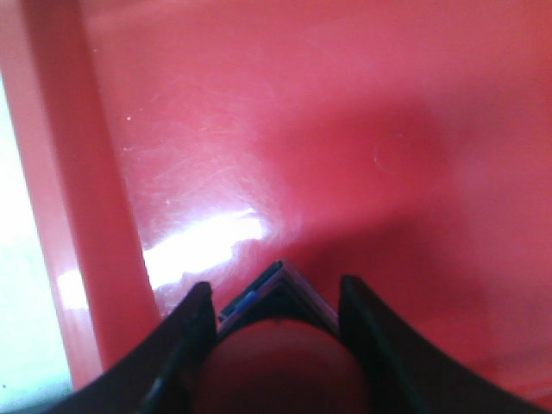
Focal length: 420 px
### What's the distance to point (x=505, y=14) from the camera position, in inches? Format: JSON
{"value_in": 6.9}

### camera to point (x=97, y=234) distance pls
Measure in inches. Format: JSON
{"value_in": 6.4}

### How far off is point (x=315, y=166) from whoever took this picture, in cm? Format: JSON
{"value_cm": 17.8}

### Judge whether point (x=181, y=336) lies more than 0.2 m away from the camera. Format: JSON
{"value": false}

